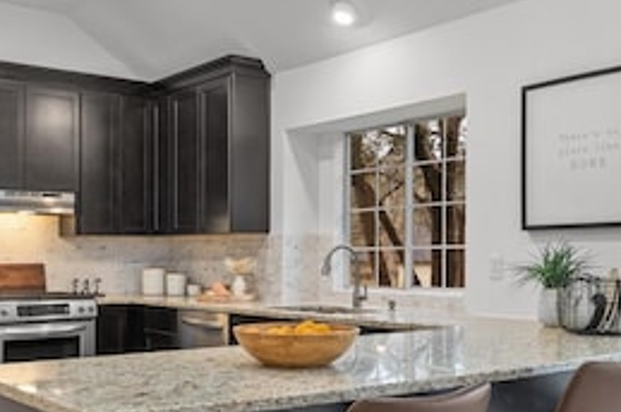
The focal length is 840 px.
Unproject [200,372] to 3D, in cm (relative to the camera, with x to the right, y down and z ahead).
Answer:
(-28, 42, 207)

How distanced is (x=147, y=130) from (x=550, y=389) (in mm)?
4005

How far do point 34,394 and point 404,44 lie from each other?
3454 mm

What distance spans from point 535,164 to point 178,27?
2.63 m

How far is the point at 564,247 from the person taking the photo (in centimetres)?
381

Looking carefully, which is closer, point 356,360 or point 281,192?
point 356,360

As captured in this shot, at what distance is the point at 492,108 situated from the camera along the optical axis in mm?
4208

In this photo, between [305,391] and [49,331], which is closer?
[305,391]

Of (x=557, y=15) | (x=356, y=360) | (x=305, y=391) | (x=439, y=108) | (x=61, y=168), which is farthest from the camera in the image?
(x=61, y=168)

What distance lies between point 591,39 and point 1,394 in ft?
9.73

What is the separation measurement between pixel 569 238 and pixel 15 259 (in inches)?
150

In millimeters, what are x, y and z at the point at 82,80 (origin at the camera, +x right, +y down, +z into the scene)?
(-1584, -860, 5814)

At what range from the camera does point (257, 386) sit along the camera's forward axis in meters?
1.86

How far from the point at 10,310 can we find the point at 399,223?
2.43 meters

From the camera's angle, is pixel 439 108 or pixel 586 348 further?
pixel 439 108

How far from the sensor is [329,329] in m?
2.21

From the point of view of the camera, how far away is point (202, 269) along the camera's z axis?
20.1ft

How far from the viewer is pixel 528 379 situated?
2.69 meters

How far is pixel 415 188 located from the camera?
5.15 metres

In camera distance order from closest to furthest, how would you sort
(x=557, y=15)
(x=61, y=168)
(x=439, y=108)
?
(x=557, y=15) → (x=439, y=108) → (x=61, y=168)

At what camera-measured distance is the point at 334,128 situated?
211 inches

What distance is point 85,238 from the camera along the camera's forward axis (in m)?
6.17

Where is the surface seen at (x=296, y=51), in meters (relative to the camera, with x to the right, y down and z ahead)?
(-0.10, -0.93, 5.25)
